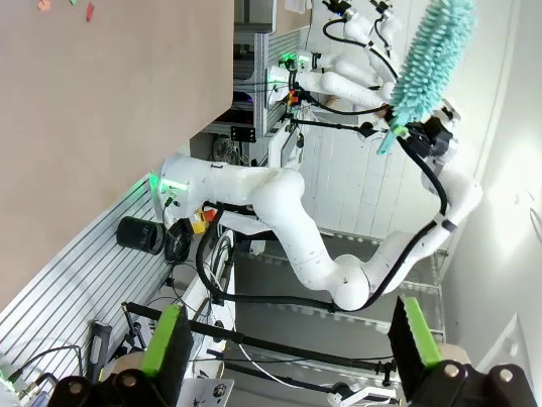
Q1. Next, the distance between point (51,180) and point (27,38). (Unit: m) Leave out the unit.
A1. 0.20

Q2. I'm trying to figure out if point (200,150) or point (408,215) is closer to the camera. Which?
A2. point (200,150)

Q3. What's the depth to point (27,38), in m? Leave out the unit.
A3. 0.35

Q4. Quick one: point (288,116) nearer the lens than point (412,202)? Return a boolean.
A4. true

Q5. Depth estimate for point (133,150), please. (Unit: m) Leave out the unit.
A5. 0.65

Q6. what is distance of point (51,180) to the camera
(Unit: m) Leave out the unit.
A6. 0.45

Q7. Give an estimate of the distance between point (408,215) and point (133,150). (Unit: m) Leave out the unit.
A7. 3.53

